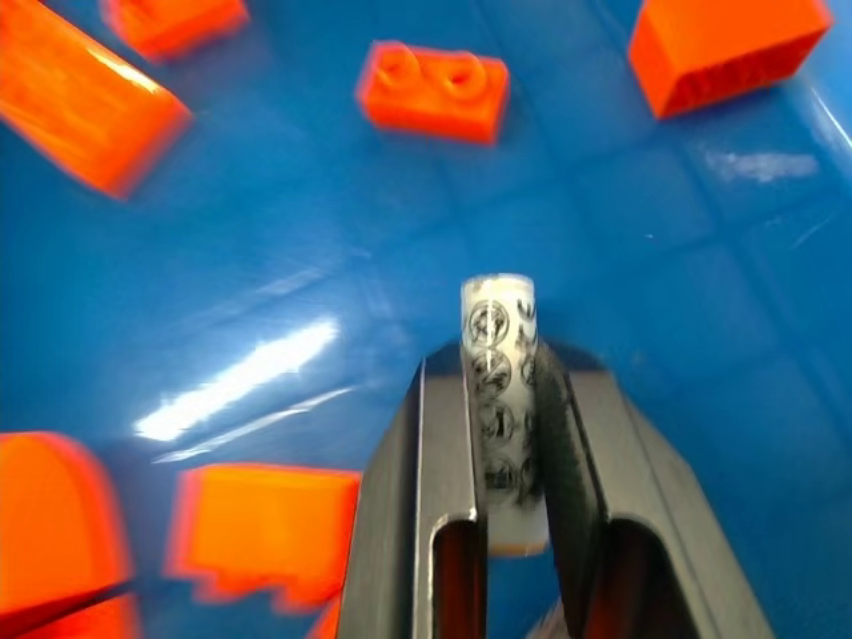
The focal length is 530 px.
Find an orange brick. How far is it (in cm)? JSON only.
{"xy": [445, 93], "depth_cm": 12.6}
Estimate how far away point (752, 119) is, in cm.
12.1
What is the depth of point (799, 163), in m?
0.12
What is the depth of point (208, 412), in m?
0.12
